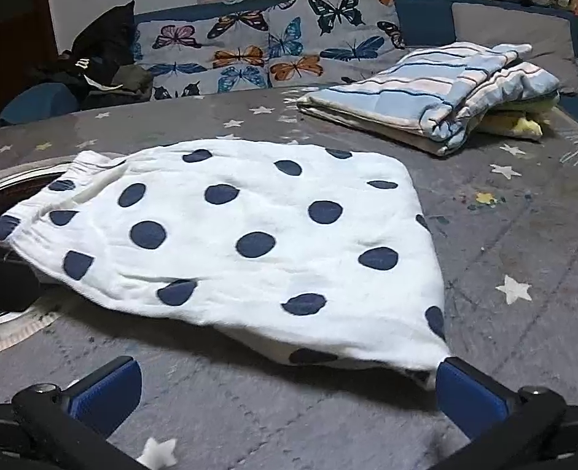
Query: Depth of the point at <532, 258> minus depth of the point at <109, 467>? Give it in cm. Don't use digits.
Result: nineteen centimetres
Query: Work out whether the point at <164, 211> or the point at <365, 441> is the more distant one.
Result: the point at <164, 211>
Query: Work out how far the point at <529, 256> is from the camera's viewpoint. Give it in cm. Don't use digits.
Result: twenty-six centimetres
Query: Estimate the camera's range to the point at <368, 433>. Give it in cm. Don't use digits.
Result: seventeen centimetres
